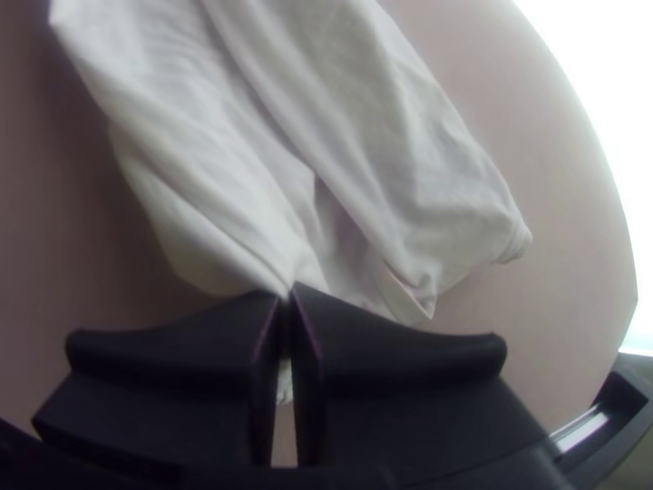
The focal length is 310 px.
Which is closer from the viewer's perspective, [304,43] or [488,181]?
[304,43]

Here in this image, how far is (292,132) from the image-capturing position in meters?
0.161

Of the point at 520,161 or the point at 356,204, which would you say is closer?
the point at 356,204

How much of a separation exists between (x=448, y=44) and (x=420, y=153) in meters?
0.147

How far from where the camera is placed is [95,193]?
0.153 m

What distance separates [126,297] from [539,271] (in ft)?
1.067

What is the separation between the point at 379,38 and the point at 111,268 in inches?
8.57

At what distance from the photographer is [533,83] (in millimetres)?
253

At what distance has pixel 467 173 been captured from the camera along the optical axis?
0.578 ft

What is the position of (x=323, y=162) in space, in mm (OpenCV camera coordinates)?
(-1, -44, 164)

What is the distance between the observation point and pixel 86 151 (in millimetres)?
151

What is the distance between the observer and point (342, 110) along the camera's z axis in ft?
0.537

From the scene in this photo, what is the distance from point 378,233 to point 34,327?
0.237m

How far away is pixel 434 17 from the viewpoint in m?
0.222

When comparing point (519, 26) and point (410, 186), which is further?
point (519, 26)

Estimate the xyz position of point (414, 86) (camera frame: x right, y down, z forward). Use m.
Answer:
(0.059, -0.097, 0.173)

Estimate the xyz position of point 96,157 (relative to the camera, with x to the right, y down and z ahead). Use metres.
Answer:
(-0.146, -0.053, 0.153)

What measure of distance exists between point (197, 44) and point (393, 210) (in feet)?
0.509

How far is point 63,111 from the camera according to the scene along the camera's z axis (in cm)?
14.5

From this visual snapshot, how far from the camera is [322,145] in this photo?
164 mm

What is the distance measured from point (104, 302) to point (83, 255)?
0.107 feet
